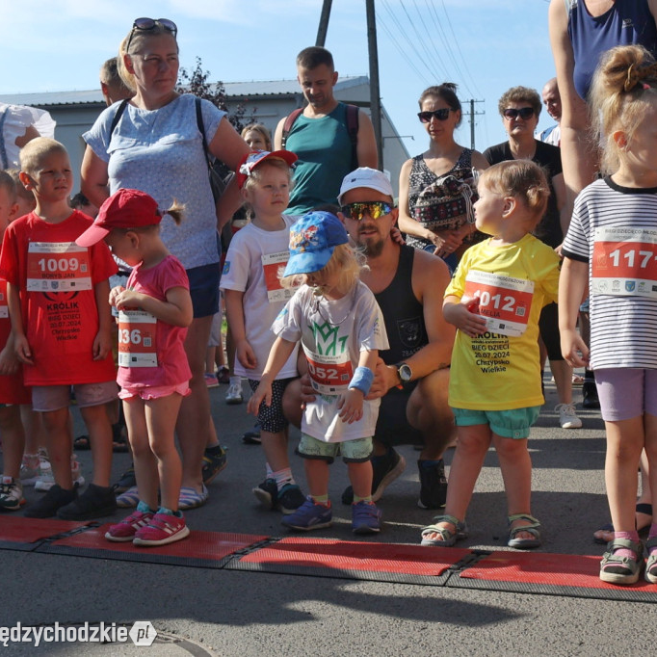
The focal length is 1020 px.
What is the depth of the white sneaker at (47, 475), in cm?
514.8
